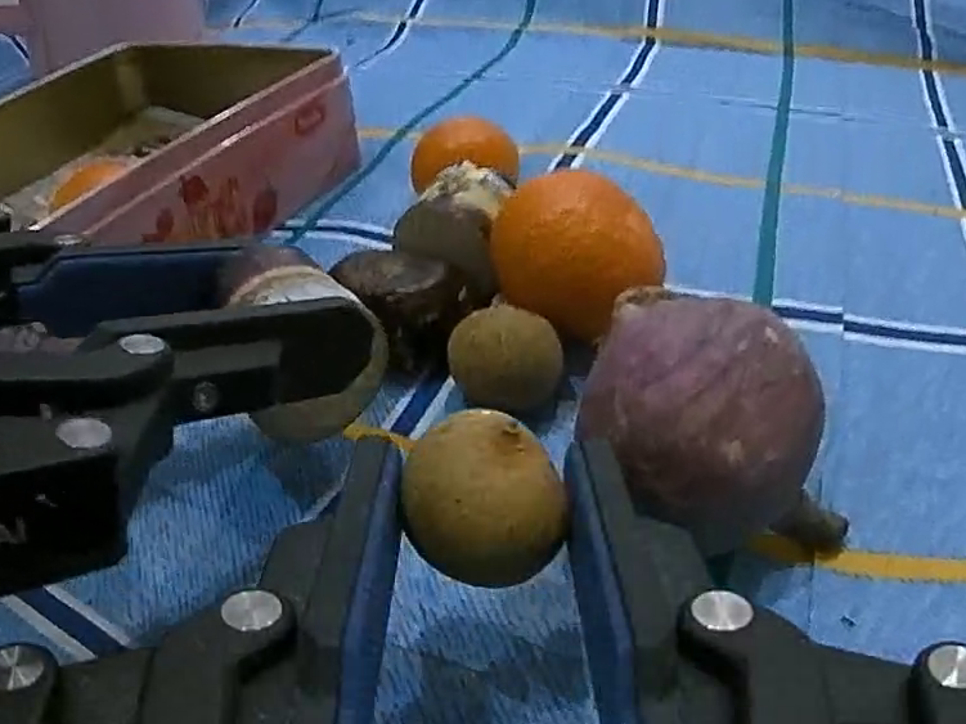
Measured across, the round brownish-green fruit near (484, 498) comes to 0.02 m.
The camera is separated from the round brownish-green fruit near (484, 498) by 0.11 m.
